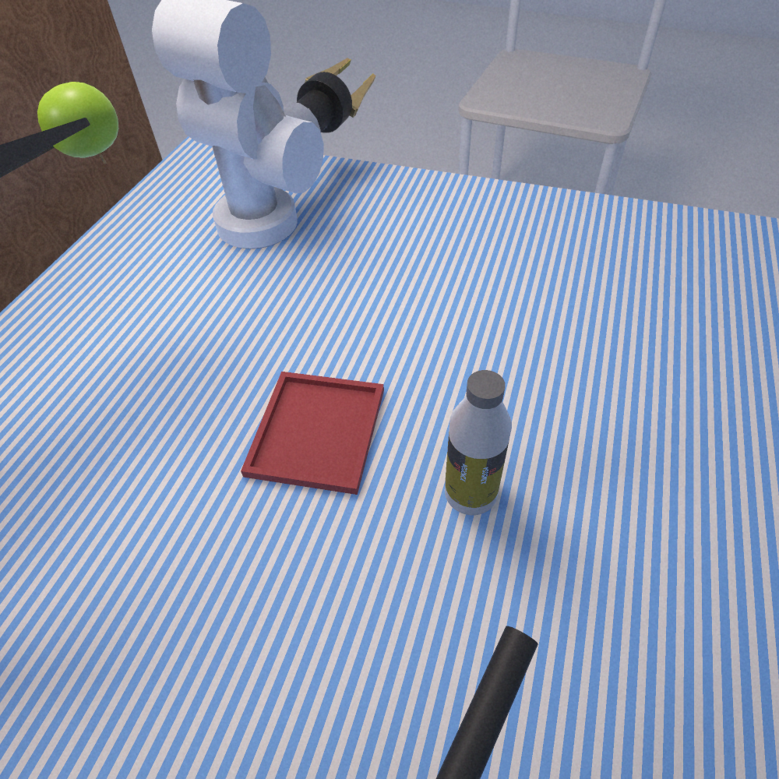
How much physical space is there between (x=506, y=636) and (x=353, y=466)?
0.923 ft

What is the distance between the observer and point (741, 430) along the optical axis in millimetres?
637

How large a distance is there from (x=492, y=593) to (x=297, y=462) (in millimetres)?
234

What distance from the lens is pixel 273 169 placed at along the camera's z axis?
771 millimetres

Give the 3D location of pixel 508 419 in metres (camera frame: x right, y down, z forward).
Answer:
(0.099, 0.025, 0.500)

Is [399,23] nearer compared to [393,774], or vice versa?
[393,774]

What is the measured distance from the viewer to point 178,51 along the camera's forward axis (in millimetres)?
683

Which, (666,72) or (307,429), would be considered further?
(666,72)

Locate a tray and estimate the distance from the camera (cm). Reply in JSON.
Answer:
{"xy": [315, 432], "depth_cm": 64.9}

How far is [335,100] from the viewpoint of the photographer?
2.869 ft

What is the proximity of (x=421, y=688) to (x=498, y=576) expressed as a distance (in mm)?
118

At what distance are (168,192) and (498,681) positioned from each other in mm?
896

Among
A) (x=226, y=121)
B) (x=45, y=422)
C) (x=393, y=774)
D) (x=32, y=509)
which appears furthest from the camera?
(x=226, y=121)

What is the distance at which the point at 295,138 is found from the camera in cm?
76.2

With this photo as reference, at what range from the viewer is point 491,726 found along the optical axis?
0.35 metres

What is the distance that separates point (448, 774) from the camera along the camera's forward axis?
338mm

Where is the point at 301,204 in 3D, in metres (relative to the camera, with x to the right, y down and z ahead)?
(-0.139, -0.291, 0.939)

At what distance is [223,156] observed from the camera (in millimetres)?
786
